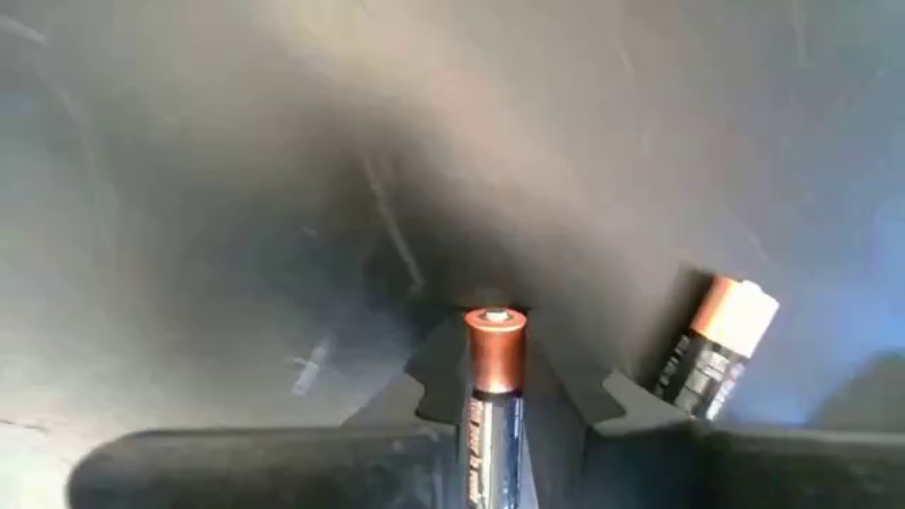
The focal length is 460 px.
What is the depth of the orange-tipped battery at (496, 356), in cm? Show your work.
Physical size ~ 1.7 cm
Endpoints: (496, 308), (496, 392)
Size in pixels = 392 - 308 = 84 px
Depth = focal length * physical size / size in pixels = 460 * 1.7 / 84 = 9.3 cm
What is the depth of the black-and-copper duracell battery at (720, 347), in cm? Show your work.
Physical size ~ 1.4 cm
Endpoints: (689, 330), (746, 362)
Size in pixels = sqrt((746 - 689)**2 + (362 - 330)**2) = 65 px
Depth = focal length * physical size / size in pixels = 460 * 1.4 / 65 = 9.9 cm
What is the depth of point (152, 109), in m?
0.084
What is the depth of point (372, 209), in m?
0.094
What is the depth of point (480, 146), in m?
0.093
